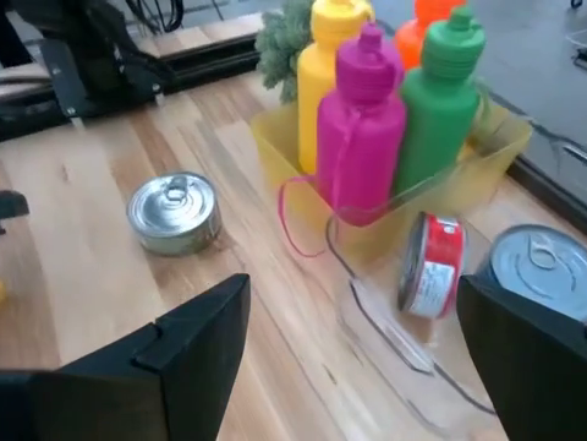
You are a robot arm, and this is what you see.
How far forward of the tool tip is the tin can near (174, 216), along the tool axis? 25.7 cm
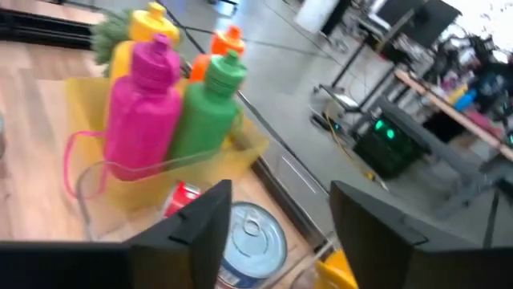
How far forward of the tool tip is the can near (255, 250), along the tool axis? 11.8 cm
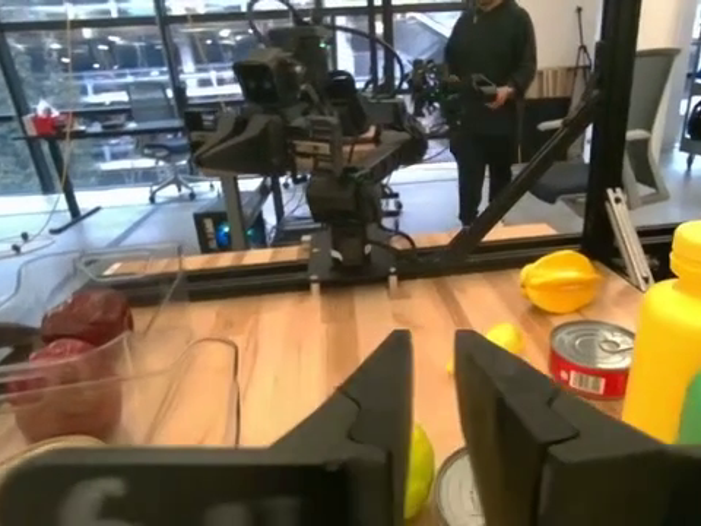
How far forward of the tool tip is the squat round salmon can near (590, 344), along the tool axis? 29.1 cm
